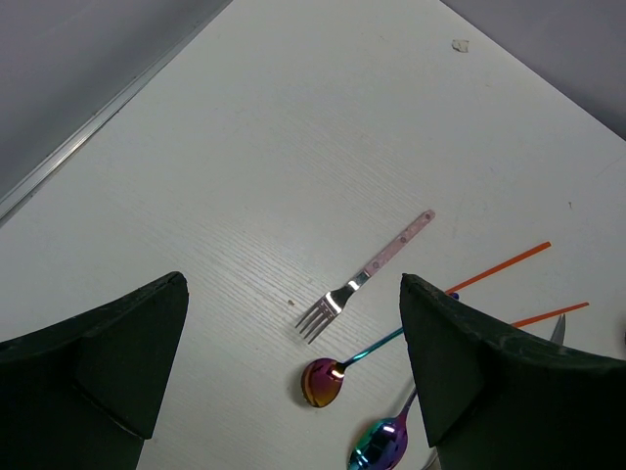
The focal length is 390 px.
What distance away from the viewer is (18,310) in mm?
319

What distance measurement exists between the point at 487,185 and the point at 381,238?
173 mm

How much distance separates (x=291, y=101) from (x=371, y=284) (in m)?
0.227

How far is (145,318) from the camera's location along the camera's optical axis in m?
0.111

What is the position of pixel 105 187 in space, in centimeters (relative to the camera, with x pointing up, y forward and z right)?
(4.9, 36.4, -19.1)

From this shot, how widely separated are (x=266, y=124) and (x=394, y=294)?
9.14 inches

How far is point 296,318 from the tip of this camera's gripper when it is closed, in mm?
235

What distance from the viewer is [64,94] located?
1.186 feet

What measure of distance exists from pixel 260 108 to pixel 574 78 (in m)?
0.476

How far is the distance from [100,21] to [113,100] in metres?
0.073

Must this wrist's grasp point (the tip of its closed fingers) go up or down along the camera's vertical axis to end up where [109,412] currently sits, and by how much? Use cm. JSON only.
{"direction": "down", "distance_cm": 2.5}

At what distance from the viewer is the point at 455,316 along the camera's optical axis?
0.098 metres

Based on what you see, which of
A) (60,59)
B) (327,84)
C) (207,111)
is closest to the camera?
(60,59)

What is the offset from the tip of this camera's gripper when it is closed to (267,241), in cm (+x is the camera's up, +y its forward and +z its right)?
(1.4, 24.1, -3.3)

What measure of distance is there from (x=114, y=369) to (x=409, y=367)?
0.350 m

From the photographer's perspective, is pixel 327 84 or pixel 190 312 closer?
pixel 190 312

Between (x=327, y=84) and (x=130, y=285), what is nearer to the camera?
(x=130, y=285)

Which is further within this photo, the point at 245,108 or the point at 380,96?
the point at 380,96

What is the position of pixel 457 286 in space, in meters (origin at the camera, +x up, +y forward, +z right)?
(-0.054, 0.433, 0.171)

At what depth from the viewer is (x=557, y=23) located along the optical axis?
0.517 meters

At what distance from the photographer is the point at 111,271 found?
346mm

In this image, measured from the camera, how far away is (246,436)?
337 mm

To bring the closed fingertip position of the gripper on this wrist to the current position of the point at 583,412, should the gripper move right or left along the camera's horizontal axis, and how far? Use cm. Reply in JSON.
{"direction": "right", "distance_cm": 4.4}

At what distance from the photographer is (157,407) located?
123 millimetres

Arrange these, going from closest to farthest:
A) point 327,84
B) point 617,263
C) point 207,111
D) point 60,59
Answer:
point 60,59
point 207,111
point 327,84
point 617,263

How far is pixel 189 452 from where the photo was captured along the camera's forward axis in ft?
1.059

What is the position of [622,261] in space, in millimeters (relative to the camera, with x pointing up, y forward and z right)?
(-31, 510, 426)
